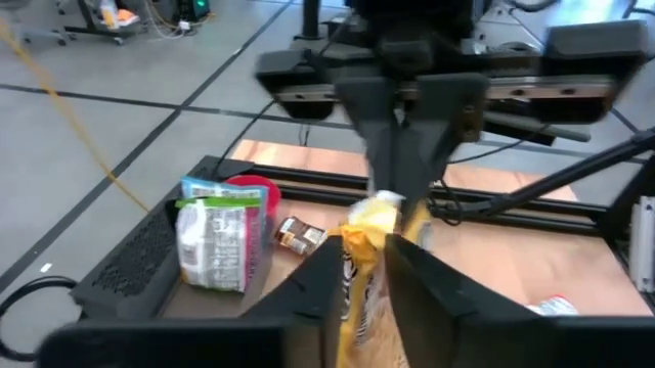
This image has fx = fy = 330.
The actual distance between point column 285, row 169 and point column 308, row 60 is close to 507 millimetres.
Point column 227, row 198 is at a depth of 439 millimetres.
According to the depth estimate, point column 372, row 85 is 161 millimetres from the camera.
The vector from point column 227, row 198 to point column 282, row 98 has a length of 262 millimetres.
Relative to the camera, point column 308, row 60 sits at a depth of 184 millimetres.
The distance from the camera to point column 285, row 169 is 683 millimetres.
